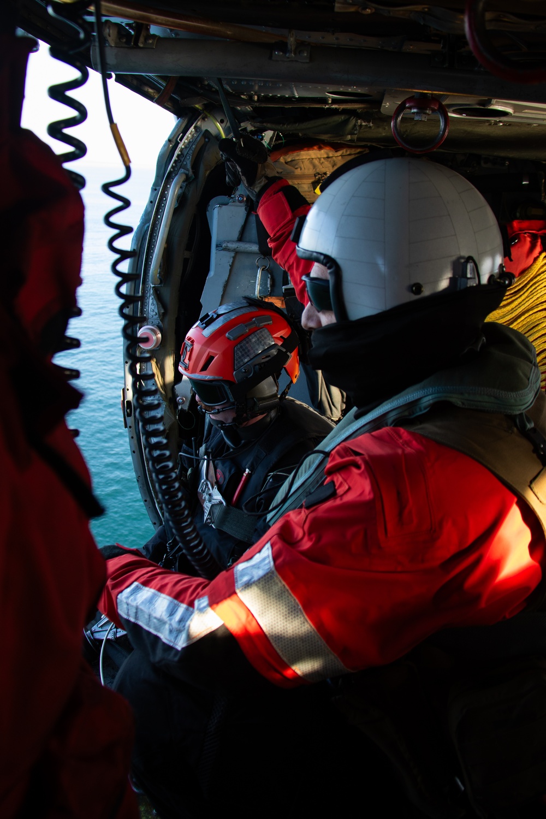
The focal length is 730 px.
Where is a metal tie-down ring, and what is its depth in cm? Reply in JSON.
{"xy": [421, 114], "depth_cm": 110.8}
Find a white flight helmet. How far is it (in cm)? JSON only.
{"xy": [398, 235], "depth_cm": 93.8}
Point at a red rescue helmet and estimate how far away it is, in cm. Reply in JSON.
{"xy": [241, 357], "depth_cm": 147.9}
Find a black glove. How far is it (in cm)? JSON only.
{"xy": [247, 162], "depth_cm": 143.6}
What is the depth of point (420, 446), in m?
0.85
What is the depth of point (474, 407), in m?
0.89
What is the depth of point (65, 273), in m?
0.60
